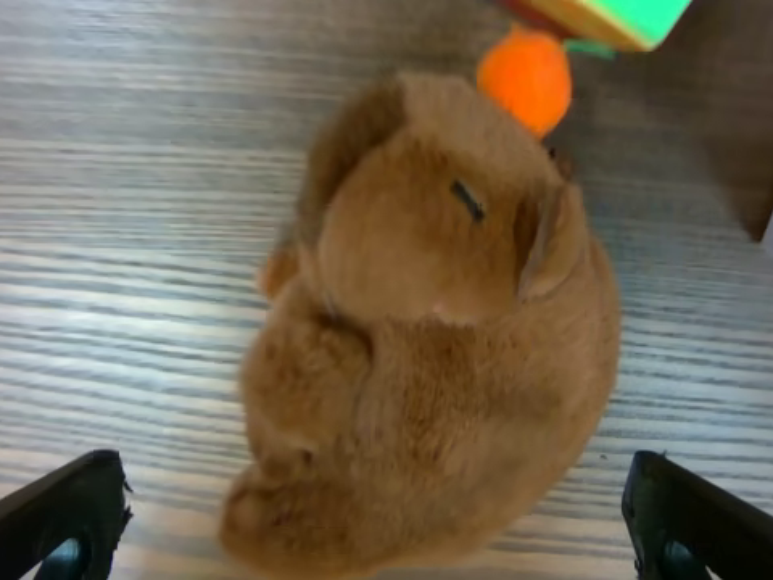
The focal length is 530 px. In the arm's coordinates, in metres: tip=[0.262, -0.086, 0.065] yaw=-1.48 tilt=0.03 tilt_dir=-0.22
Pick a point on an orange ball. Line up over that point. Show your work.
Orange ball: pixel (525, 81)
Where the gripper would land: (373, 451)
Gap right in the image ≈ 0.031 m
Gap up in the image ≈ 0.065 m
Image right, in the arm's axes = (cos(yaw), sin(yaw)) = (cos(-1.48), sin(-1.48)) = (0.091, -0.996)
Image up, in the arm's axes = (-sin(yaw), cos(yaw)) = (0.996, 0.091)
Move = gap right × image right + gap up × image up = 0.031 × (0.091, -0.996) + 0.065 × (0.996, 0.091) = (0.068, -0.025) m
Goal = tip + move = (0.262, -0.086) + (0.068, -0.025) = (0.330, -0.111) m
Distance to move = √(0.068² + (-0.025)²) = 0.072 m
Lined up to begin with (within 0.02 m)? 0.072 ≥ 0.02, so no
